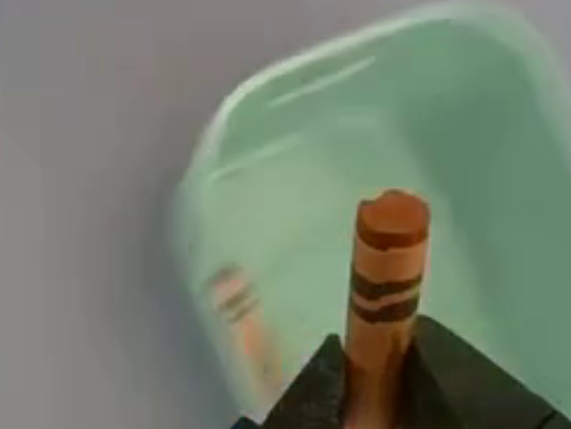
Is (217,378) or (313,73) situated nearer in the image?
(313,73)

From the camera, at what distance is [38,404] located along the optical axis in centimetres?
19.4

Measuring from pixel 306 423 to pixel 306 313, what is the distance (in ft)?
0.509

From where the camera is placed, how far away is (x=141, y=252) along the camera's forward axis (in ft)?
0.686

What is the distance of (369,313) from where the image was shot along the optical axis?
88 millimetres

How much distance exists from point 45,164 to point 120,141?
0.022 meters

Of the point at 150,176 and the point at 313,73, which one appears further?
the point at 150,176

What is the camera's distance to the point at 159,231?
0.695ft

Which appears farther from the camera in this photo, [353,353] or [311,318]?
[311,318]

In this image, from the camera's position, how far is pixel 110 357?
20.3 cm

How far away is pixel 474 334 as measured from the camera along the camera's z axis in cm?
24.5

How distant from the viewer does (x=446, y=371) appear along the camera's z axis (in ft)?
0.276

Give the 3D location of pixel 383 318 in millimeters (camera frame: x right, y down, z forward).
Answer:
(11, 12, 88)

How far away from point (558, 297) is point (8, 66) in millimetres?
168

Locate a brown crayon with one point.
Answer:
(381, 320)

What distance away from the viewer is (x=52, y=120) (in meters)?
0.202

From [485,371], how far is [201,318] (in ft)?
0.457

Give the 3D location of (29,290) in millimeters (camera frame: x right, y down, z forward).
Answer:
(-67, 20, 195)
